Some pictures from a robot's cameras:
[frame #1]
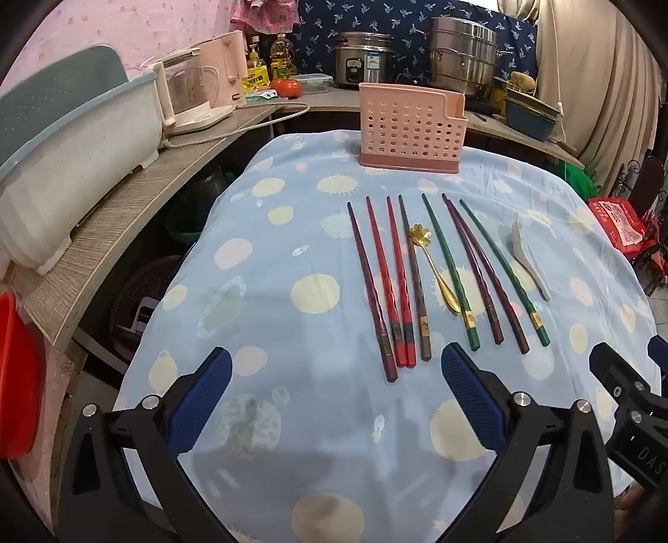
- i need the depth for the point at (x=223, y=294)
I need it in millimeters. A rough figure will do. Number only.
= 242
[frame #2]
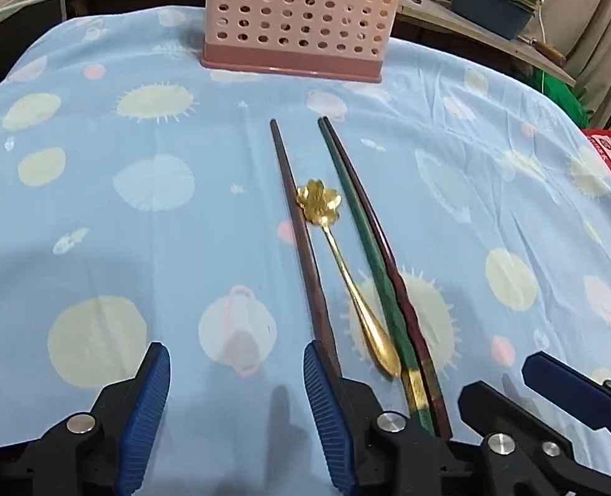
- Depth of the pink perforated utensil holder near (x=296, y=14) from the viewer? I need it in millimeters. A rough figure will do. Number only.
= 302
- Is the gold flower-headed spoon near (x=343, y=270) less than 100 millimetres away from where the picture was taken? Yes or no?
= no
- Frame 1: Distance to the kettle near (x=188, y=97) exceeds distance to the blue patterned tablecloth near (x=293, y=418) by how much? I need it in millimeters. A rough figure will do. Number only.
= 269
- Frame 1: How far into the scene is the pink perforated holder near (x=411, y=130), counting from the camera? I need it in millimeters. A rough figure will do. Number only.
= 363
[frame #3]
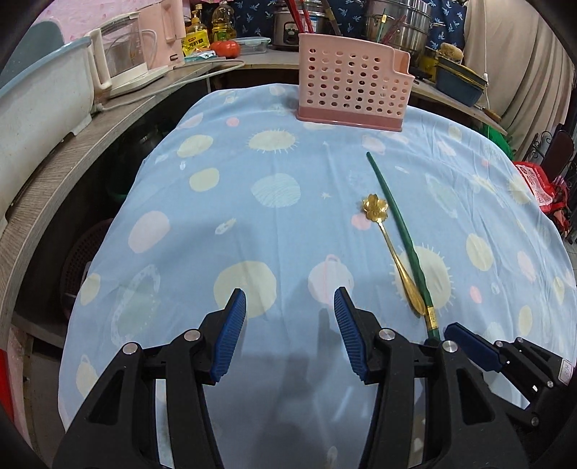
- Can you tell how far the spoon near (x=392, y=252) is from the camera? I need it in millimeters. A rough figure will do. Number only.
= 177
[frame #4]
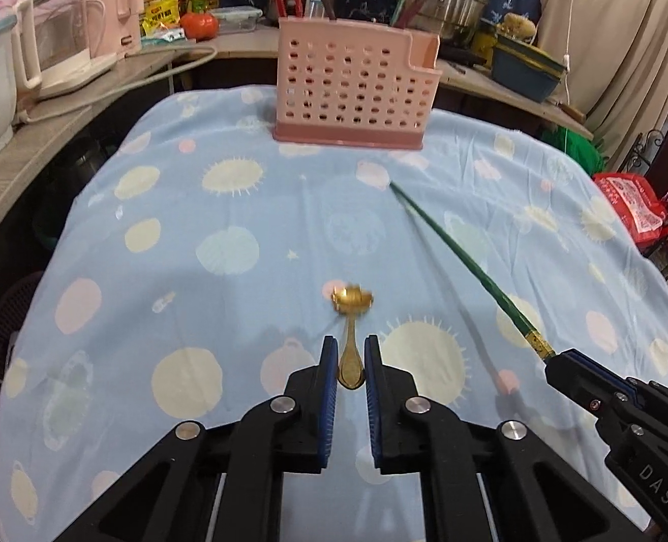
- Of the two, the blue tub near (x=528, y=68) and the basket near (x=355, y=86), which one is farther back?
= blue tub
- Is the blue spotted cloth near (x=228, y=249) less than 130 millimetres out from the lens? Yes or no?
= no
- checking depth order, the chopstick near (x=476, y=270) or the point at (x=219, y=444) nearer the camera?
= point at (x=219, y=444)
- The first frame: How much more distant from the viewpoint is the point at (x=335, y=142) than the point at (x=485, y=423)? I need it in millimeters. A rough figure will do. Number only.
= 393
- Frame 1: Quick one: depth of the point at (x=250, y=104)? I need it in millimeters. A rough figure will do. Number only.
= 622
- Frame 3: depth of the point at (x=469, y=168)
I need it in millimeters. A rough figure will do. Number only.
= 273
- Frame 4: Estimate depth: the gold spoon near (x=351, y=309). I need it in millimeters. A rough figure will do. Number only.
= 206
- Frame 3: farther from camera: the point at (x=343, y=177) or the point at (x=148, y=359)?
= point at (x=343, y=177)
